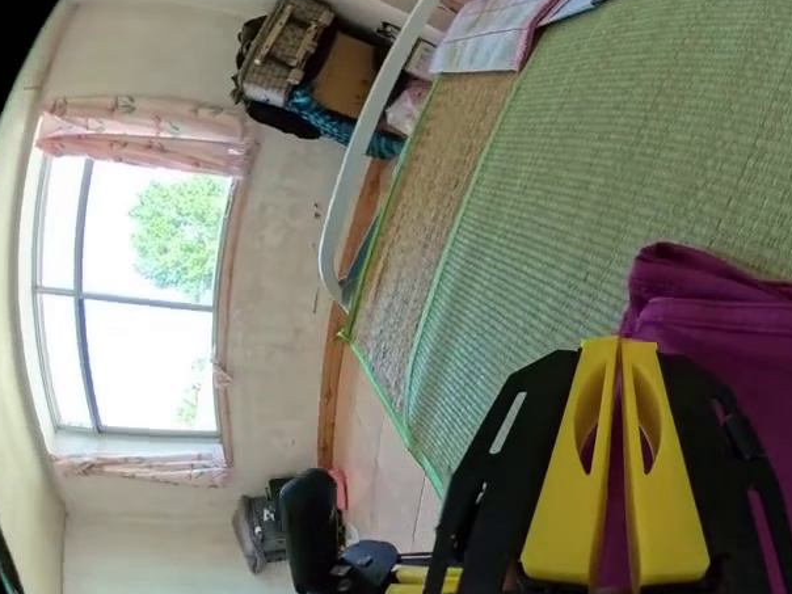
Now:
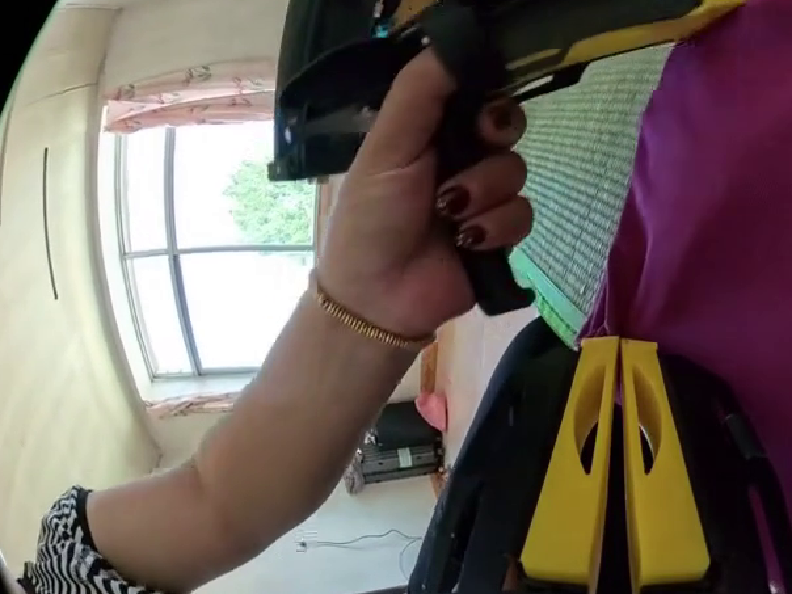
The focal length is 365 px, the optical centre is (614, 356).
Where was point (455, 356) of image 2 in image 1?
[354, 435]
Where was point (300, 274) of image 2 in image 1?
[197, 337]
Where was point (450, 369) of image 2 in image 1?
[348, 448]
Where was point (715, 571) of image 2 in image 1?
on the gripper
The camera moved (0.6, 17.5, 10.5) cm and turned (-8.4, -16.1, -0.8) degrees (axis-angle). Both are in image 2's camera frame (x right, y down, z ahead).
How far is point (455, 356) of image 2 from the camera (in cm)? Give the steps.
In image 1: (354, 435)
Lens distortion: too large to triangulate
Depth ≈ 252.6 cm
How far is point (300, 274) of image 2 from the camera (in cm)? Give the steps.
In image 1: (197, 337)
Lens distortion: too large to triangulate
Depth ≈ 219.5 cm
